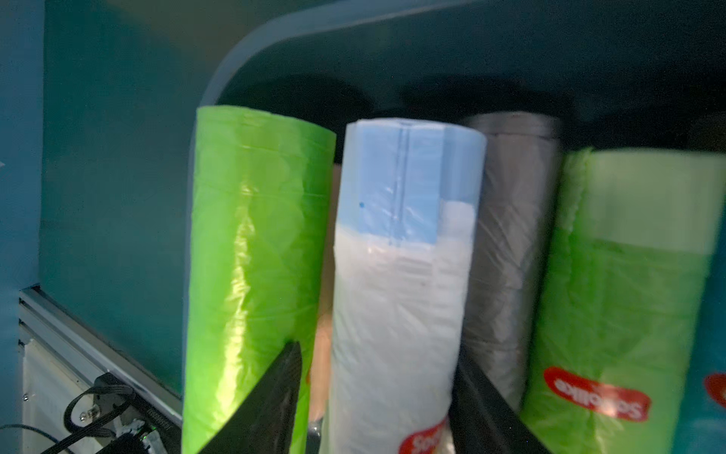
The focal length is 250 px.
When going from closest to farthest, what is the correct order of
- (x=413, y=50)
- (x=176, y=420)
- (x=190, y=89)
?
1. (x=413, y=50)
2. (x=190, y=89)
3. (x=176, y=420)

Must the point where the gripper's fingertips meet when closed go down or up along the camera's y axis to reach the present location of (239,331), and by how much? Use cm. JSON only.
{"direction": "up", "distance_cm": 1.7}

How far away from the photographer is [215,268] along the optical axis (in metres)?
0.080

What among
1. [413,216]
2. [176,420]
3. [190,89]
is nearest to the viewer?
[413,216]

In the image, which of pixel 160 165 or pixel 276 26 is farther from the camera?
pixel 160 165

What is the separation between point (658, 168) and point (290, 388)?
0.124m

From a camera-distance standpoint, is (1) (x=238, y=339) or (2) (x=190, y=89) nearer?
(1) (x=238, y=339)

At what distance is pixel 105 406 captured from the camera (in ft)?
0.826

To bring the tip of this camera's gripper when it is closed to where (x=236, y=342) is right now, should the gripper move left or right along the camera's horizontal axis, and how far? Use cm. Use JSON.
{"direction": "left", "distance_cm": 4.5}

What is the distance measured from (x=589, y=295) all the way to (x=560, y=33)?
7.4 centimetres

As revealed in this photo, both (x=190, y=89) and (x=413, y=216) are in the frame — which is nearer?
(x=413, y=216)

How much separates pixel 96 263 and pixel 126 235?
0.063 meters

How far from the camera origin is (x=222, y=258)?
7.9 centimetres

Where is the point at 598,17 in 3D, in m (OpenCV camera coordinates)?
(0.062, -0.049, 0.067)

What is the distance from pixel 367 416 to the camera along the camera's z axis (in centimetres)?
6.9

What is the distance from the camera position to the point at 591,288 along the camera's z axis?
0.259 feet

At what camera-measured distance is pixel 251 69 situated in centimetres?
10.1

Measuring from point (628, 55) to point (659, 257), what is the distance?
5.9cm

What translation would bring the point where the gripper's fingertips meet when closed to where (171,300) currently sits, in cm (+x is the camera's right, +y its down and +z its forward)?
(-17.5, 1.9, 13.3)

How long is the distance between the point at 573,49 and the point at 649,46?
0.021m

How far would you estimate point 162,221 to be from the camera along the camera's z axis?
226 mm

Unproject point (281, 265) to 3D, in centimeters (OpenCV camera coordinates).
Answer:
(-2.6, 1.4, 8.2)

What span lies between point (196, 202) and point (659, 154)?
13.9 cm

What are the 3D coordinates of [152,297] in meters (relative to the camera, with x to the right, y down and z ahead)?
(-0.195, 0.070, 0.237)

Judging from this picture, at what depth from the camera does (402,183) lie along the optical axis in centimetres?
6.3

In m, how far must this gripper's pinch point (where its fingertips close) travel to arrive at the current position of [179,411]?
0.251

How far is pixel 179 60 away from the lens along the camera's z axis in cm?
21.0
